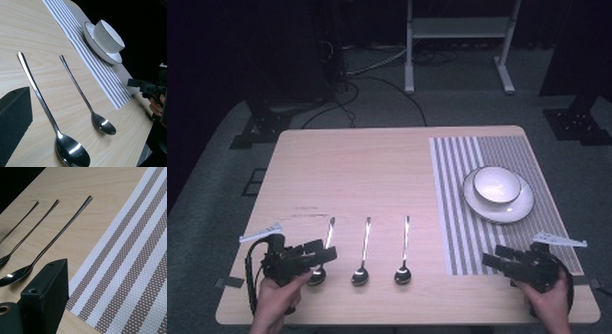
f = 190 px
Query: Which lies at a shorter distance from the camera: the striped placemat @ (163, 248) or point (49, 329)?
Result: Point (49, 329).
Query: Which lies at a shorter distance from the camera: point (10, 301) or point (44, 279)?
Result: Point (44, 279).
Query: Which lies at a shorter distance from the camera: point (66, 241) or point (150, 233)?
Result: Point (150, 233).
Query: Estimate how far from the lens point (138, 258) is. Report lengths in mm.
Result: 160 mm.
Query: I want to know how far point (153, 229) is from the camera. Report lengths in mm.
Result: 170 mm.
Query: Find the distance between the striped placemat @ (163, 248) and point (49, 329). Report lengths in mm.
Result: 115 mm.
